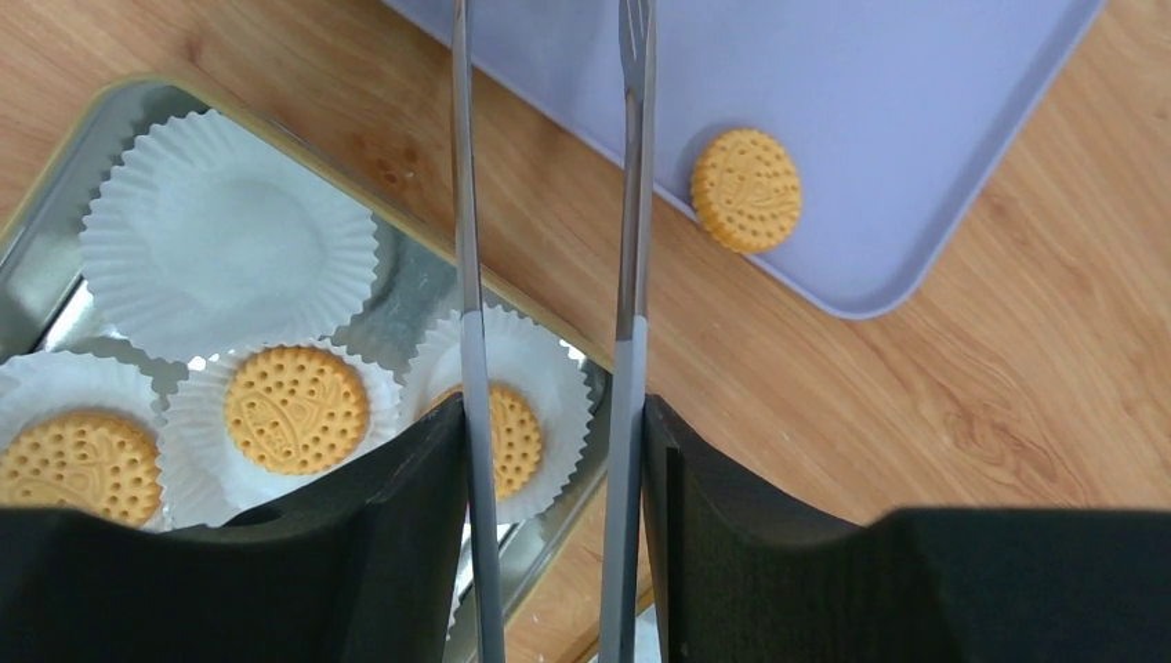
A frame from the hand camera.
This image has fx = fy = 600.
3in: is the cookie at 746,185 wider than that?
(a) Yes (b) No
b
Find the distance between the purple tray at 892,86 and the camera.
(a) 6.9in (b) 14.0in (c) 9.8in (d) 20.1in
c
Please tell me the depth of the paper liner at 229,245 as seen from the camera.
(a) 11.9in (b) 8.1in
b
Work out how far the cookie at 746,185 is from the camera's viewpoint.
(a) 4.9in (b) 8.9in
b
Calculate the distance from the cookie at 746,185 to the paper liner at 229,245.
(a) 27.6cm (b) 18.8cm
b
